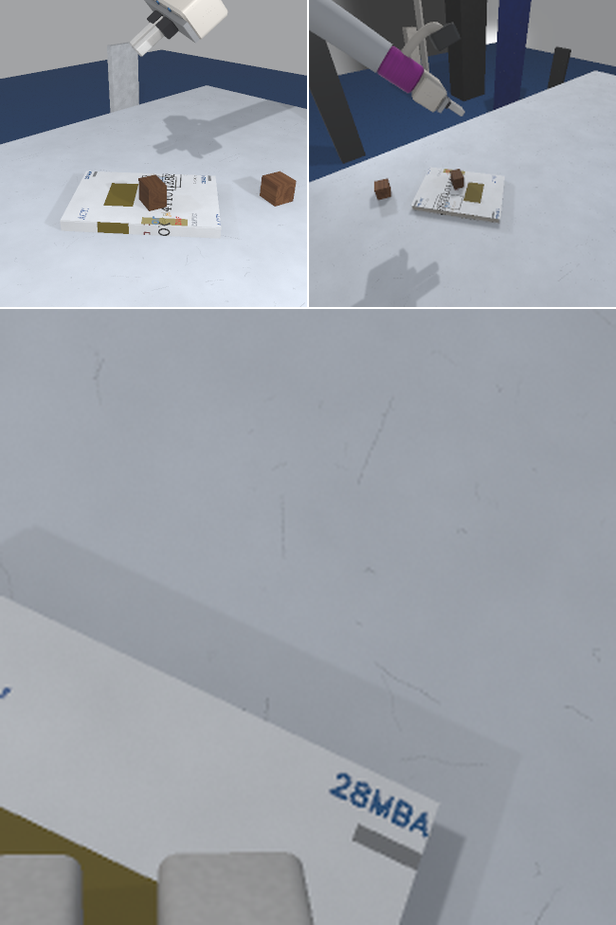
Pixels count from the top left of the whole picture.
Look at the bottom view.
Check whether point (538, 537) lies at a greater depth than the book located at (19, 774).
A: No B: Yes
Answer: B
Can you estimate how far the book located at (19, 774) is from point (296, 576)?
A: 8.9 cm B: 17.9 cm
Answer: A
What's the as-the-crow-flies distance from point (358, 323) to point (538, 537)?
A: 3.8 cm B: 7.5 cm
Answer: B
i need the depth for point (296, 576)
A: 33.8 cm B: 48.2 cm C: 98.1 cm D: 68.8 cm
Answer: A
Compute the depth of point (499, 816) in camera coordinates.
A: 33.1 cm B: 327.2 cm C: 152.5 cm D: 71.0 cm
Answer: A
Please tell me the depth of point (262, 406) as seen from the camera.
A: 19.1 cm B: 64.9 cm C: 10.3 cm D: 35.2 cm
Answer: D
So how far away from us is point (270, 586) in this picture?
A: 62.9 cm B: 33.5 cm C: 221.9 cm D: 118.2 cm
Answer: B
